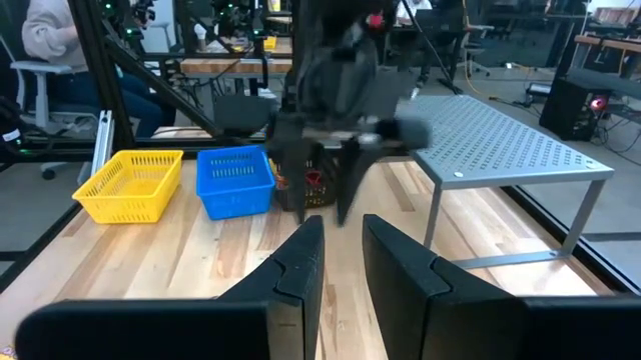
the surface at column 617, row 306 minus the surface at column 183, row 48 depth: -1669 millimetres
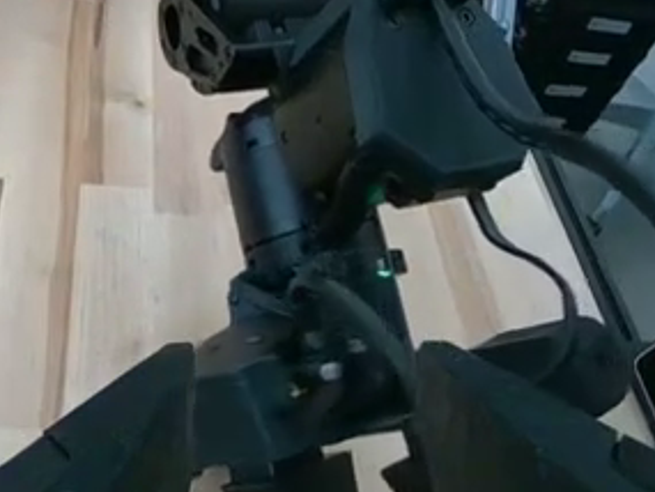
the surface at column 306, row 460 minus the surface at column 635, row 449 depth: 208 millimetres
